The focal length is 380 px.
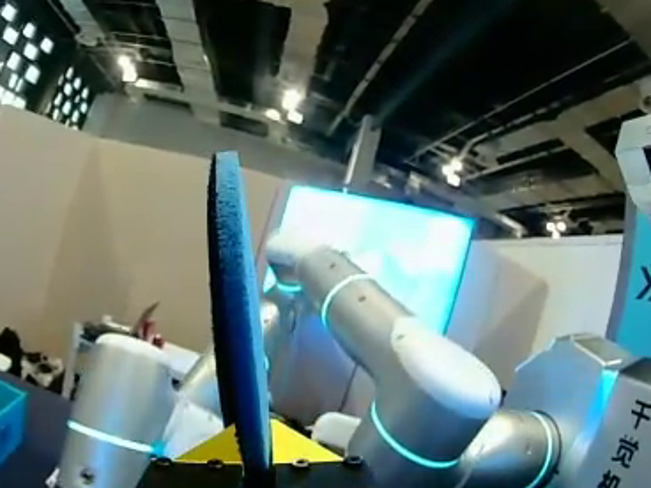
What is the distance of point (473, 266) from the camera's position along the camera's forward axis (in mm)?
2442

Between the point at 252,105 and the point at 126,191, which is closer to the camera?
the point at 126,191

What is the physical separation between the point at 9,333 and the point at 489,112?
6831 mm

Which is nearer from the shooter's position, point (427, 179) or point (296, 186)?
point (296, 186)

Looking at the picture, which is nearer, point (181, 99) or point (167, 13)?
point (167, 13)

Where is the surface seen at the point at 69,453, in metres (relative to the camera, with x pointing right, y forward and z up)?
(-0.250, 0.266, -0.210)

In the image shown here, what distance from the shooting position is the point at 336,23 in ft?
15.514

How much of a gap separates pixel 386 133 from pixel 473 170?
6.295 feet

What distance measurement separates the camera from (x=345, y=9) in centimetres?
442.8

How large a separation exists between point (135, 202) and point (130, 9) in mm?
4797

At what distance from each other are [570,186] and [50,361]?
794.9cm

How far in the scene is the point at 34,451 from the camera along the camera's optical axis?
1.832 feet

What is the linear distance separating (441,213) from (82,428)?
1715mm

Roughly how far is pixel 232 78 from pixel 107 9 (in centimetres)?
274.0

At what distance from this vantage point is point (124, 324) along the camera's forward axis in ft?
7.330

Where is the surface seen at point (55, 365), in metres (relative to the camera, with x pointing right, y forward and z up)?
(-1.712, 1.851, -0.762)

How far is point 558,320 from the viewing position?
2.600 meters

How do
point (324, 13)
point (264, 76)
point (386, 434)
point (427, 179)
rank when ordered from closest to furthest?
point (386, 434)
point (324, 13)
point (264, 76)
point (427, 179)

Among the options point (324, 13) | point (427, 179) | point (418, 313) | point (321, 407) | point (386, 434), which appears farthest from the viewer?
point (427, 179)

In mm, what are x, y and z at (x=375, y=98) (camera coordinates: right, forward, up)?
(961, 6281, 2584)

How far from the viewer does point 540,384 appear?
0.472 meters

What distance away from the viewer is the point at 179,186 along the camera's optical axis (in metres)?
2.390

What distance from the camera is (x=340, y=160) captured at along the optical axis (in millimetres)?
7826
